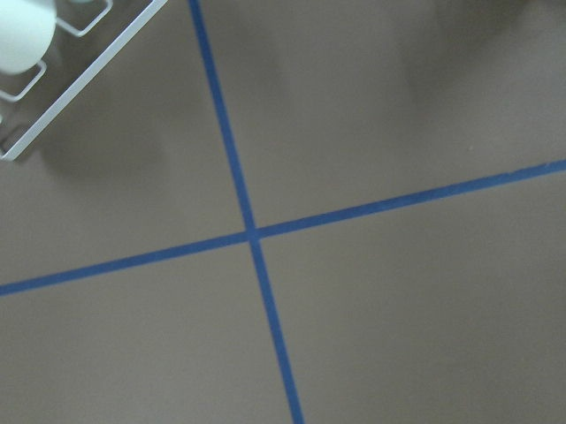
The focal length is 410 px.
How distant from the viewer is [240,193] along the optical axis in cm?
36.6

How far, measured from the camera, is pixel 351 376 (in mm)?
359

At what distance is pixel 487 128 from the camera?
1.165 feet

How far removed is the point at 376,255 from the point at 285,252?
8.0cm

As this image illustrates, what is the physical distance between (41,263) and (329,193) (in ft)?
0.89

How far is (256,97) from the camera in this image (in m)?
0.37

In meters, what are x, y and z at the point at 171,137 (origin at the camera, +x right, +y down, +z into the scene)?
(-0.101, -0.069, 0.370)

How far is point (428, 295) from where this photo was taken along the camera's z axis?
1.169 ft

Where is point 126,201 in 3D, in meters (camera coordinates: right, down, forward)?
(-0.142, -0.011, 0.372)

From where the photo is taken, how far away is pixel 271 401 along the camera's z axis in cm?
36.3

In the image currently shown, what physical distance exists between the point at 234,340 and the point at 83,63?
0.933 feet

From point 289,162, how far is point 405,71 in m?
0.13

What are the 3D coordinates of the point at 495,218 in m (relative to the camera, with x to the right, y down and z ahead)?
(0.182, 0.004, 0.353)

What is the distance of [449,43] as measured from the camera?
357mm

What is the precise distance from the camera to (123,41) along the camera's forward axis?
0.37 meters

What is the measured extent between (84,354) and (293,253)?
0.21 metres

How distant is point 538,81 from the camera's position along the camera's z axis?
35.3 centimetres

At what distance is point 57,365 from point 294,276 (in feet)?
0.76
